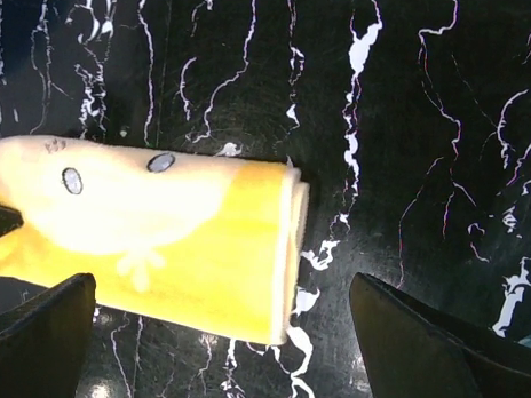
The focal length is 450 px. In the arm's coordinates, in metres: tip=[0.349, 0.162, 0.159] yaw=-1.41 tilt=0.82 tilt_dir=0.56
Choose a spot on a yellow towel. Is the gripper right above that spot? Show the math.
Yellow towel: pixel (188, 238)
Where the gripper would land: (309, 228)
Gap right in the picture ≈ -0.073 m
Gap up in the picture ≈ -0.006 m
Picture right, in the arm's axes = (cos(yaw), sin(yaw)) = (cos(-1.41), sin(-1.41)) = (0.160, -0.987)
Picture up, in the arm's axes = (-sin(yaw), cos(yaw)) = (0.987, 0.160)
Move = gap right * picture right + gap up * picture up = -0.073 * (0.160, -0.987) + (-0.006) * (0.987, 0.160) = (-0.018, 0.071) m
New position = tip + move = (0.349, 0.162) + (-0.018, 0.071) = (0.331, 0.233) m
Length of the move = sqrt((-0.018)^2 + 0.071^2) = 0.073 m
Lined up (within 0.02 m)? 0.073 >= 0.02, so no
